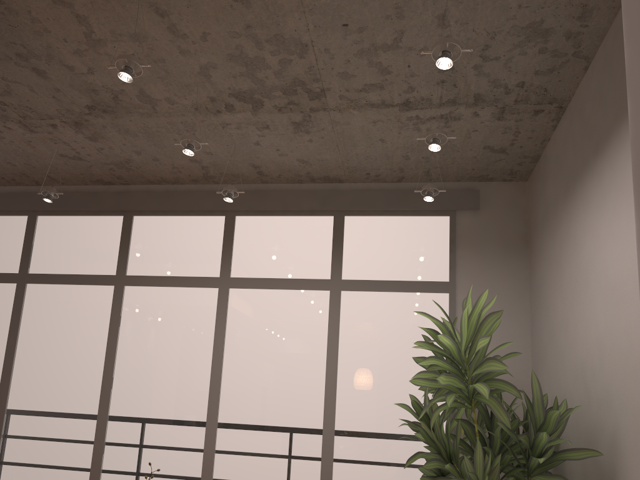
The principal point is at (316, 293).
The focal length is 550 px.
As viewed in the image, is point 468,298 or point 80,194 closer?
point 468,298

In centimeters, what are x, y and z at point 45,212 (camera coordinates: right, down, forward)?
(-267, -80, 545)

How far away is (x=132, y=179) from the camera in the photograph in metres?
5.22

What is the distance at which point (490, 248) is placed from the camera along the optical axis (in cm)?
471

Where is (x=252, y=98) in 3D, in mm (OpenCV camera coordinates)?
(-424, -1313, 3713)

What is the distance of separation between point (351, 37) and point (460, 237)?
2219 millimetres

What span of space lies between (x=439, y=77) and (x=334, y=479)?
3.13m

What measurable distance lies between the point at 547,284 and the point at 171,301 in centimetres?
319

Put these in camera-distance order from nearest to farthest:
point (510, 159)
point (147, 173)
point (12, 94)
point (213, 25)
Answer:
1. point (213, 25)
2. point (12, 94)
3. point (510, 159)
4. point (147, 173)

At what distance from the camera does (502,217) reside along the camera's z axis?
4.75 meters

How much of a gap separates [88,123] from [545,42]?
3207 millimetres

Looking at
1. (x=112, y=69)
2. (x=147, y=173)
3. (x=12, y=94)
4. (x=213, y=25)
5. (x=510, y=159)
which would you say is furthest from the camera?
(x=147, y=173)

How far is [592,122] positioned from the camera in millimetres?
3094

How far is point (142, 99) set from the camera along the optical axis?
3.81m

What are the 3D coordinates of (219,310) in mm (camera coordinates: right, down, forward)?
(-872, 156, 4961)

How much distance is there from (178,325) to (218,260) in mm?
692

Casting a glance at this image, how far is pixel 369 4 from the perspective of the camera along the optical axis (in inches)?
110

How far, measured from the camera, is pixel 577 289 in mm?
3308

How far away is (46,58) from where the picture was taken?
340 centimetres

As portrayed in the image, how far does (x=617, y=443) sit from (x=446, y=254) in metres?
2.39

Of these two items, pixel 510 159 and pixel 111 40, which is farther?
pixel 510 159

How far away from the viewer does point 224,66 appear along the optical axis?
3.38 meters

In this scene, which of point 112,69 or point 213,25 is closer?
point 213,25
